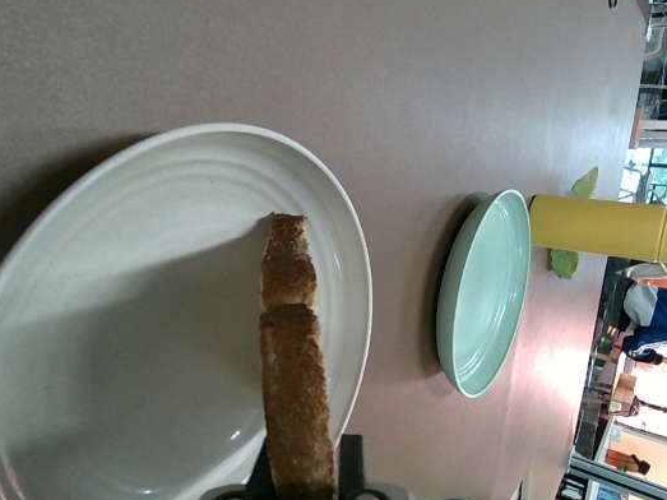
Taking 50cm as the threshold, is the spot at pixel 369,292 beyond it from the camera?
Nope
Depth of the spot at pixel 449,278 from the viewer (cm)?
40cm
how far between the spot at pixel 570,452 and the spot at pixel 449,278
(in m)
1.21m
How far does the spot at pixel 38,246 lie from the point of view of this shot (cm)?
15cm
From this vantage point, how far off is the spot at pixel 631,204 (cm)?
55cm
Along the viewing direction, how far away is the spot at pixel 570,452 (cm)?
132cm
